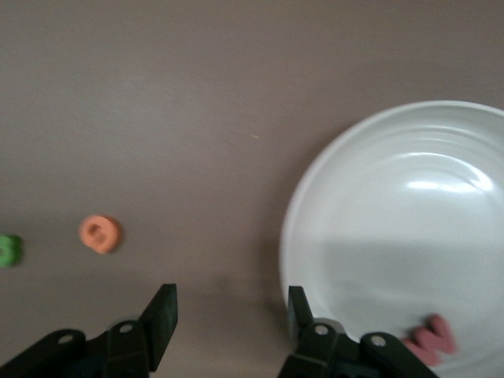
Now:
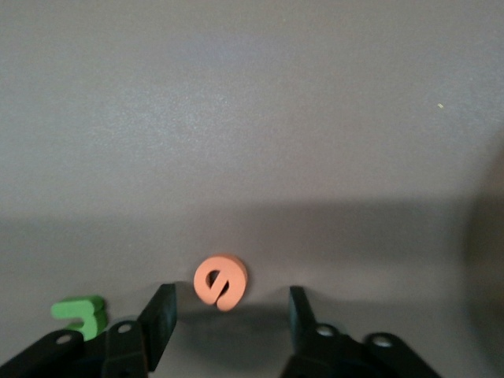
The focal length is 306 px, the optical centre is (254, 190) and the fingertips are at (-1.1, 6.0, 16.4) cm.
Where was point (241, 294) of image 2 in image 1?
[112, 244]
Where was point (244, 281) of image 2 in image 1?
[115, 236]
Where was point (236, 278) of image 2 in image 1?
[110, 233]
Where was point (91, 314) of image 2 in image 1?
[9, 246]
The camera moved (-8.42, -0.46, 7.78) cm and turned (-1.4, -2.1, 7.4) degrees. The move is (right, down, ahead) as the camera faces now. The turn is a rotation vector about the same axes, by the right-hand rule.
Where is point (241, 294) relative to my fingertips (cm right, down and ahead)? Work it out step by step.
Same point in image 1: (112, 244)
Lens distortion: small
Without the rotation = (112, 244) rotated by (1.4, 2.1, -7.4) degrees = (133, 252)
Shift in x = 133 - 241 = -108 px
Pixels from centre = 133 - 254 = -121 px
Depth = (focal length × move right - pixels from centre × move ahead) / shift = (306 × (-8.42) - (-121) × 7.78) / (-108) = (-2576.52 - (-941.38)) / (-108) = -1635.14 / (-108) = 15.1 cm
Right of the camera = (x - centre x) × depth / focal length = (241 - 254) × 15.1 / 306 = -0.6 cm
Down from the camera = (y - centre y) × depth / focal length = (294 - 190) × 15.1 / 306 = 5.1 cm
From the fingertips = (right, down, depth) - fingertips = (-0.6, 5.1, 15.1) - (-1.1, 6.0, 16.4) = (0.5, -0.9, -1.3) cm
Between the fingers? yes
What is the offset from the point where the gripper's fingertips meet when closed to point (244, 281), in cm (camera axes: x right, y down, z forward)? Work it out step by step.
Same point in image 1: (115, 236)
Lens distortion: small
Without the rotation = (115, 236) rotated by (1.4, 2.1, -7.4) degrees = (135, 244)
Shift in x = 135 - 244 = -109 px
Pixels from centre = 135 - 254 = -119 px
Depth = (focal length × move right - pixels from centre × move ahead) / shift = (306 × (-8.42) - (-119) × 7.78) / (-109) = (-2576.52 - (-925.82)) / (-109) = -1650.7 / (-109) = 15.1 cm
Right of the camera = (x - centre x) × depth / focal length = (244 - 254) × 15.1 / 306 = -0.5 cm
Down from the camera = (y - centre y) × depth / focal length = (281 - 190) × 15.1 / 306 = 4.5 cm
From the fingertips = (right, down, depth) - fingertips = (-0.5, 4.5, 15.1) - (-1.1, 6.0, 16.4) = (0.6, -1.5, -1.3) cm
Between the fingers? maybe
